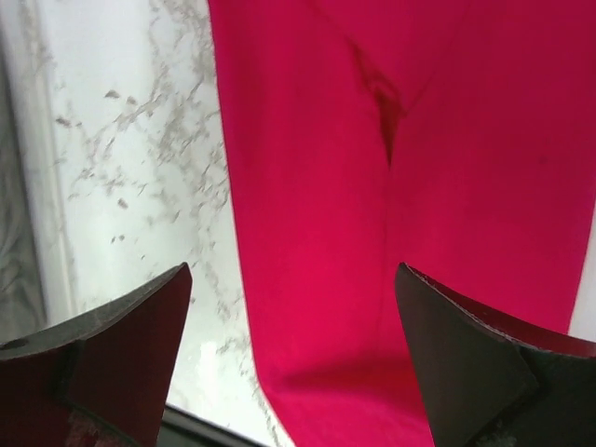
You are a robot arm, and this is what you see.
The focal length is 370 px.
**Question:** From where the camera is, is the spot at pixel <145, 264> the more distant one compared to the spot at pixel <547, 416>? Write 1 for yes and 0 for no.
**Answer:** 1

**Question:** From where the camera is, is the spot at pixel <246, 224> the more distant one compared to the spot at pixel <335, 36>? Write 1 for yes and 0 for no.
**Answer:** 1

**Question:** From where the camera is, is the spot at pixel <55, 314> the more distant one compared to the spot at pixel <553, 101>? Write 1 for yes and 0 for no.
**Answer:** 1

